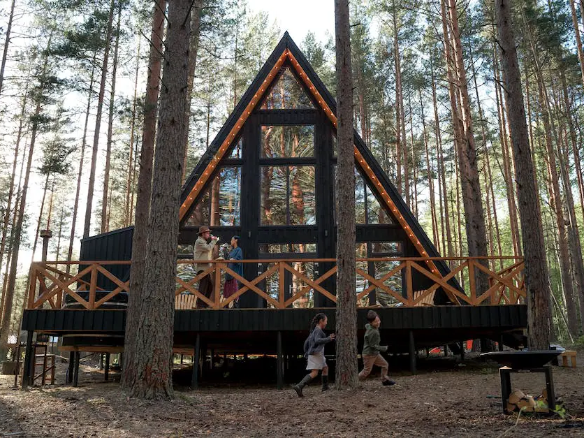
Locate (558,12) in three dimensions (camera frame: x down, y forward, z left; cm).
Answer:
(-835, 1993, -1080)

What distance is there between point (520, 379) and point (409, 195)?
18.6 meters

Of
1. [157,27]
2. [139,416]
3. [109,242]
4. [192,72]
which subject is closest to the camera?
[139,416]

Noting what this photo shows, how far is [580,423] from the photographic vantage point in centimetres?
494

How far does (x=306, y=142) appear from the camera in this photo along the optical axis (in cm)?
1406

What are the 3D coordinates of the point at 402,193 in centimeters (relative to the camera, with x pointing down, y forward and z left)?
(-124, 2443, -547)

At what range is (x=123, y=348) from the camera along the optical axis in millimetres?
11708

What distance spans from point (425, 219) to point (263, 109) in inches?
1062

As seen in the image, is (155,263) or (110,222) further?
(110,222)

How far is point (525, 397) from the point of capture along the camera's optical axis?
5577mm

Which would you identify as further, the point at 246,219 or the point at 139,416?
the point at 246,219

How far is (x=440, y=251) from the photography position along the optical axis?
104ft

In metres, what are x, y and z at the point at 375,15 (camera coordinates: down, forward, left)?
(-10.12, 24.55, -4.14)

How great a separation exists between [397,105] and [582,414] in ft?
61.4

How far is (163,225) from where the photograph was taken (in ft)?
24.7

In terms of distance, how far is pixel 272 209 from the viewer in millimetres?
13645

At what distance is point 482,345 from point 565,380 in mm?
6304

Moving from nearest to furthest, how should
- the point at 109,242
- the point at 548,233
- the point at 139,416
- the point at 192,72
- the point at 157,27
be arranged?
the point at 139,416 → the point at 157,27 → the point at 109,242 → the point at 192,72 → the point at 548,233

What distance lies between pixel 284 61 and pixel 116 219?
84.6 feet

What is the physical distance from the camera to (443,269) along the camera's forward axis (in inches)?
500

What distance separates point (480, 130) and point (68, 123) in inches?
851

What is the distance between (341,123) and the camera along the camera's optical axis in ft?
28.6

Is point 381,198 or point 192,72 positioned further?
point 192,72
